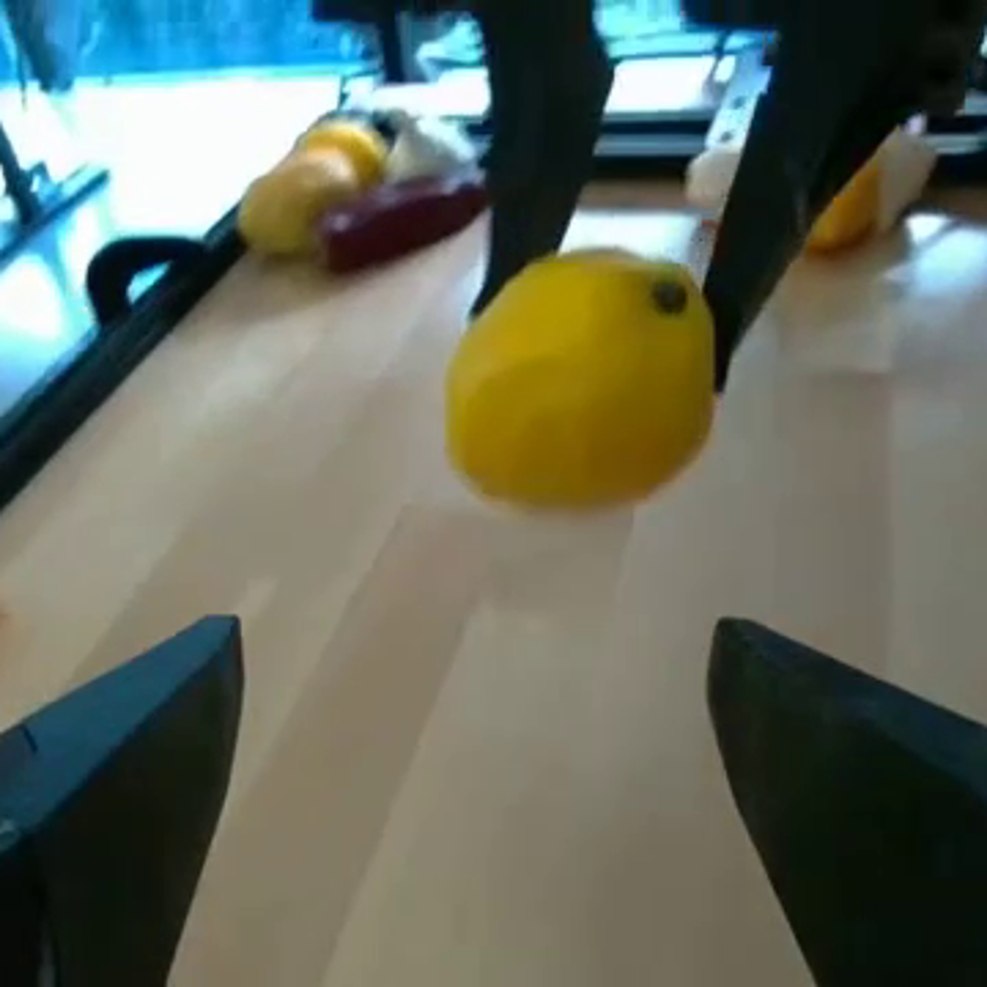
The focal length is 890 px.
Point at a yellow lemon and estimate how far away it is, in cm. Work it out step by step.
Position in the image: (579, 398)
Edge pixels: (448, 379), (711, 379)
Span in pixels = 711 − 448 = 263 px
True span ≈ 4.6 cm
Distance = focal length × true span ÷ span in pixels = 890 × 4.6 ÷ 263 = 15.6 cm
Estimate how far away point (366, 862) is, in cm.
27.0
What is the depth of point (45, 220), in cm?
278.8
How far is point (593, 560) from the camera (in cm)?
34.3
